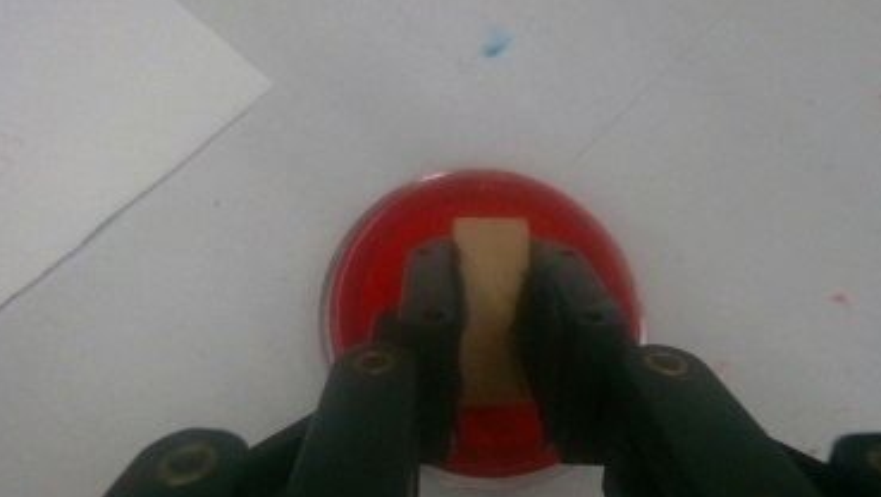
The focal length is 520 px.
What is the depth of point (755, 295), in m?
0.150
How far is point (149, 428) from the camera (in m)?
0.123
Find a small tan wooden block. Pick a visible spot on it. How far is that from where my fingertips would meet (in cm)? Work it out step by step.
Where the fingertips would meet: pixel (489, 297), depth ~ 11.2 cm
Small tan wooden block: pixel (493, 297), depth ~ 9.8 cm
Forward = object depth - fingertip depth = 9.8 - 11.2 = -1.4 cm
Right of the fingertips ~ 0.0 cm
Down from the fingertips ~ -0.1 cm
Total distance = sqrt(forward**2 + right**2 + down**2) = sqrt((-1.4)**2 + 0.0**2 + (-0.1)**2) = 1.4 cm
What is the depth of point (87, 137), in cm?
14.7
